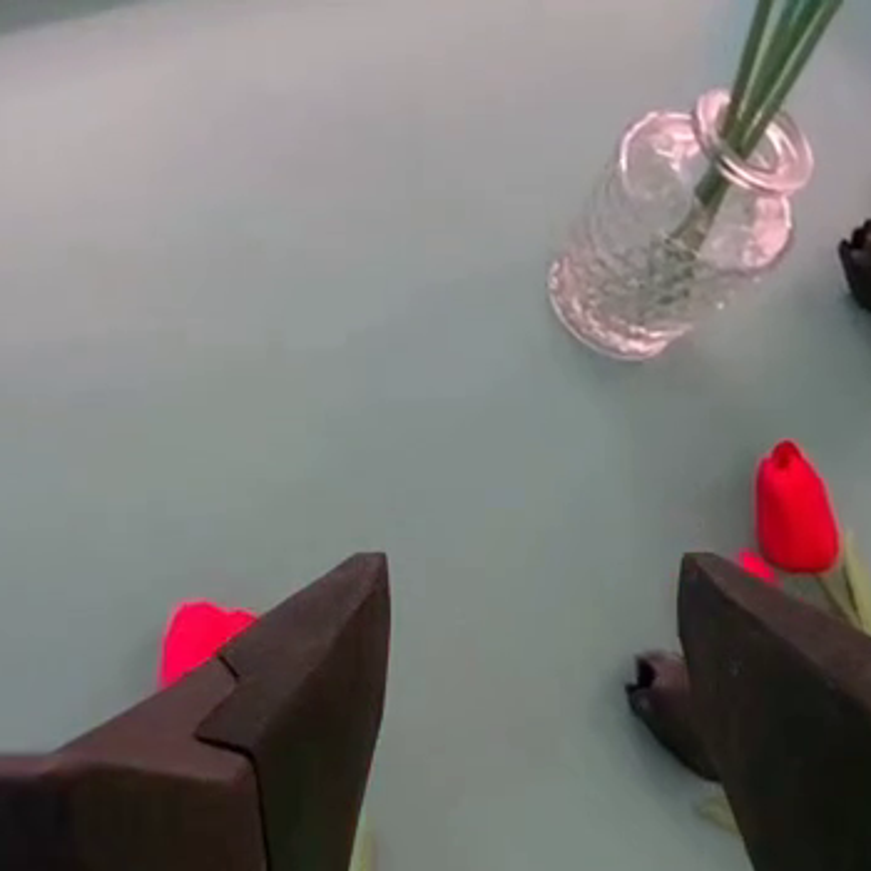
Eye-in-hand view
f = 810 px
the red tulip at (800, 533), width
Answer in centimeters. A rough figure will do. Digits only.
3
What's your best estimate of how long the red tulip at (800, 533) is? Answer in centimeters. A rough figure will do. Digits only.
5
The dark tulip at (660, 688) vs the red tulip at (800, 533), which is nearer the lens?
dark tulip
